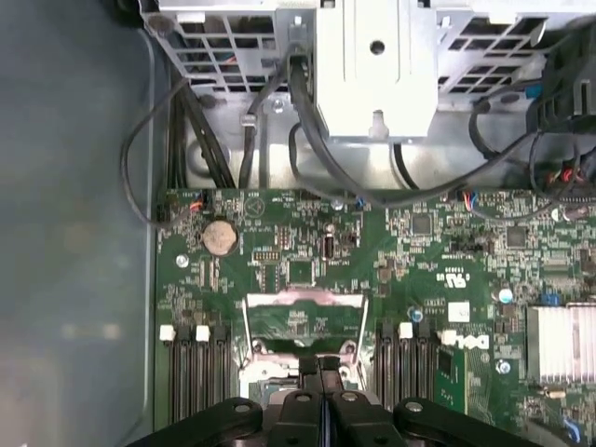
The point at (29, 351) appears at a camera distance of 12.3 centimetres.
The straight-line distance between the point at (473, 27) and the point at (403, 32) is 4.1 centimetres.
The camera depth at the point at (213, 422) is 9.7 centimetres.
The point at (29, 351) and the point at (173, 404) are 11.7 centimetres apart.
The point at (213, 422) and the point at (95, 88) are 14.8 centimetres apart.
The point at (473, 27) is at a depth of 16.2 centimetres.
